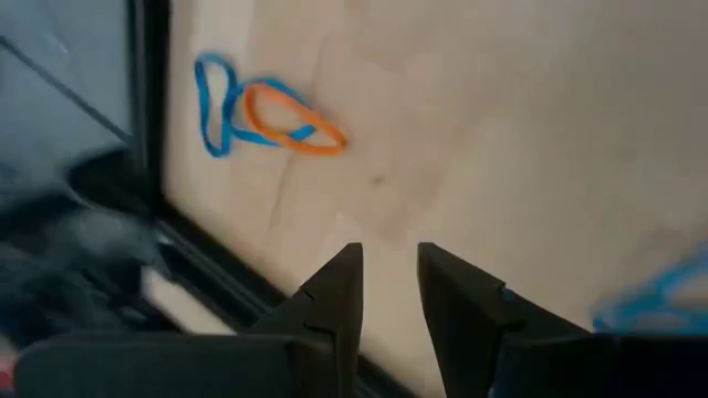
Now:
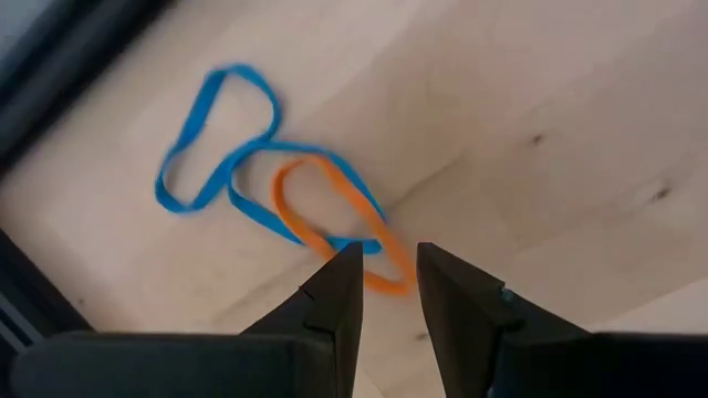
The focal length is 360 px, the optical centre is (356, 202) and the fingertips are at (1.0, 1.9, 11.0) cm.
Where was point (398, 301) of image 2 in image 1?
[331, 159]
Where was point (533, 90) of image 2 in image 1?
out of view
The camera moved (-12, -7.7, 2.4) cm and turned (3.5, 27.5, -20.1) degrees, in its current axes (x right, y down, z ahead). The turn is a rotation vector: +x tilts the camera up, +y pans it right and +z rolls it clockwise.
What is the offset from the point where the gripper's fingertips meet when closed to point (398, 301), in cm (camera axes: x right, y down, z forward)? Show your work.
In image 1: (331, 159)
Lens distortion: small
Without the rotation = (331, 159) rotated by (-3.5, -27.5, 20.1) degrees = (157, 136)
Parallax in x = 157 - 398 = -241 px
Pixels from centre = 157 - 356 = -199 px
Depth = (focal length × move right - pixels from centre × move ahead) / parallax = (360 × (-12) - (-199) × 2.4) / (-241) = (-4320 - (-477.6)) / (-241) = -3842.4 / (-241) = 15.9 cm
Right of the camera = (x - centre x) × depth / focal length = (398 - 356) × 15.9 / 360 = 1.9 cm
Down from the camera = (y - centre y) × depth / focal length = (301 - 202) × 15.9 / 360 = 4.4 cm
Offset = (right, down, depth) - fingertips = (1.9, 4.4, 15.9) - (1.0, 1.9, 11.0) = (0.9, 2.5, 4.9) cm
Between the fingers? no
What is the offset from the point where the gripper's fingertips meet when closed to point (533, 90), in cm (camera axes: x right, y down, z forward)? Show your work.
In image 1: out of view, so can't triangulate
Depth ≈ 12.5 cm
Right of the camera = (x - centre x) × depth / focal length = (533 - 356) × 12.5 / 360 = 6.1 cm
Down from the camera = (y - centre y) × depth / focal length = (90 - 202) × 12.5 / 360 = -3.9 cm
Offset = (right, down, depth) - fingertips = (6.1, -3.9, 12.5) - (1.0, 1.9, 11.0) = (5.1, -5.8, 1.5) cm
Between the fingers? no
